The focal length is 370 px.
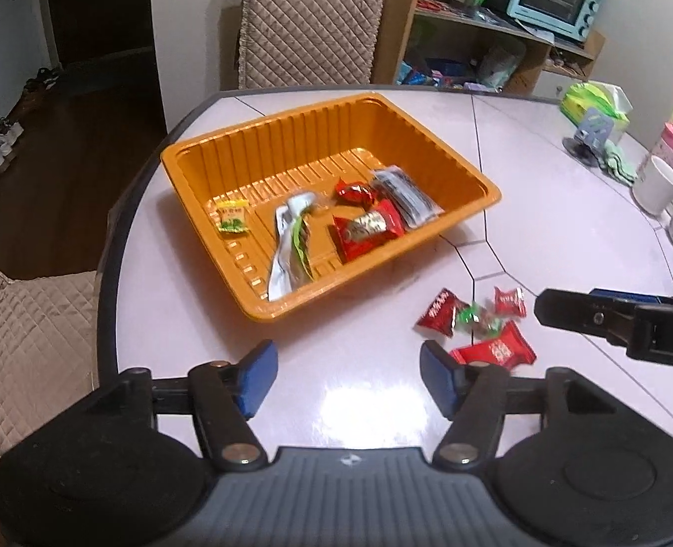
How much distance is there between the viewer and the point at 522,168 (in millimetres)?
499

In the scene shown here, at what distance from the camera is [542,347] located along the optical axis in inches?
12.75

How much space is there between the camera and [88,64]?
202.2cm

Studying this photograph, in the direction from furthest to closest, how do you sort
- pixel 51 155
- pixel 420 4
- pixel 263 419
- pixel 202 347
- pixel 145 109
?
pixel 145 109, pixel 51 155, pixel 420 4, pixel 202 347, pixel 263 419

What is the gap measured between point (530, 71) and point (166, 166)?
1360mm

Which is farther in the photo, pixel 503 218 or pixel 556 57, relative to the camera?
pixel 556 57

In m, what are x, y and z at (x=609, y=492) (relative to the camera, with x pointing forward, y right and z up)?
(0.040, 0.044, -0.037)

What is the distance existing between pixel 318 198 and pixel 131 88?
2163 mm

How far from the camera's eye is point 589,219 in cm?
45.6

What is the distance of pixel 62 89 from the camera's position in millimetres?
1821

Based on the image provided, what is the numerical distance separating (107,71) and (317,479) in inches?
112.99

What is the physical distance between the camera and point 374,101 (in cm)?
42.1

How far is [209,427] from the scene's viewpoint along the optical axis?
70 millimetres

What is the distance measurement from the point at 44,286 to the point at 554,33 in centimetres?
182.4

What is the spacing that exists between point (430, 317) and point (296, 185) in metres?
0.206

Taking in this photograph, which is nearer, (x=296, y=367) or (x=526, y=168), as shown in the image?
(x=296, y=367)

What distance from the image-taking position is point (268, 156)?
387mm

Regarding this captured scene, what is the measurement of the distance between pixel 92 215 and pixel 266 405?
1.388m

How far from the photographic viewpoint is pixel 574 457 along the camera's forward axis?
5.1 cm

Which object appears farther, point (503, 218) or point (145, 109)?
point (145, 109)

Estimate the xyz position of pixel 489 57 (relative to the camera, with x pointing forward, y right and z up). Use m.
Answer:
(1.219, 0.614, 0.868)

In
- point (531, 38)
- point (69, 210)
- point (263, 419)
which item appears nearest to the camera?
point (263, 419)

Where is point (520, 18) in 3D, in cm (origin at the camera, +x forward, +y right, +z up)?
(95.4, 63.8, 88.8)
